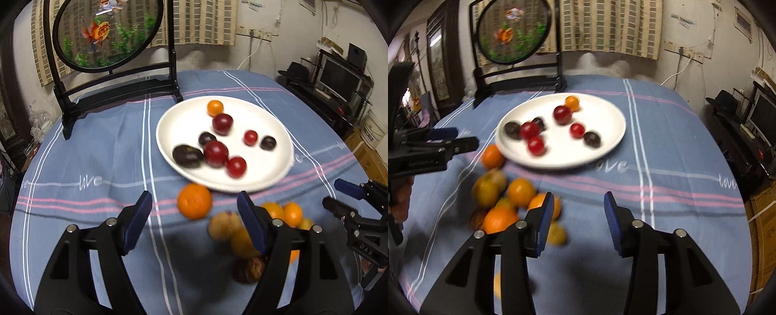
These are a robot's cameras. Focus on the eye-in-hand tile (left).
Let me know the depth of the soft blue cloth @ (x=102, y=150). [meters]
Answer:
0.263 m.
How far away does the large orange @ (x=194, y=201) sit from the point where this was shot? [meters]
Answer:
0.168 m.
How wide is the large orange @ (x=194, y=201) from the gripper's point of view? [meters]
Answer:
0.043 m.
